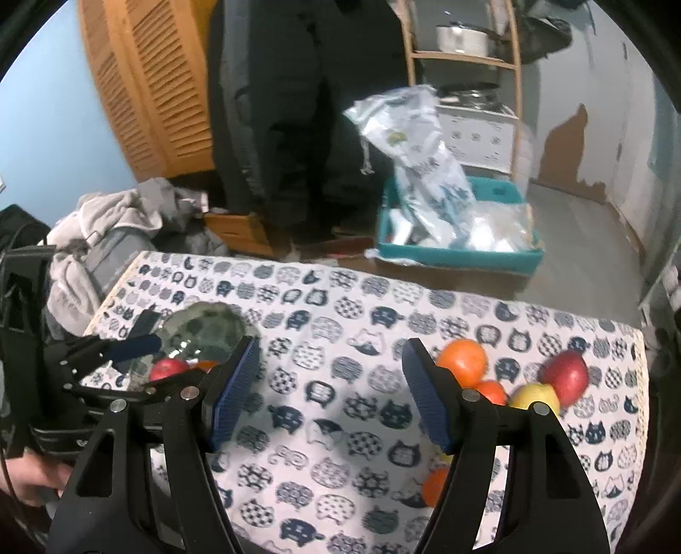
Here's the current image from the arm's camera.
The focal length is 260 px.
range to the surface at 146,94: 59 cm
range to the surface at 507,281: 45 cm
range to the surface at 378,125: 43 cm
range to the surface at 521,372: 27 cm
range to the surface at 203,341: 41 cm
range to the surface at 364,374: 32 cm
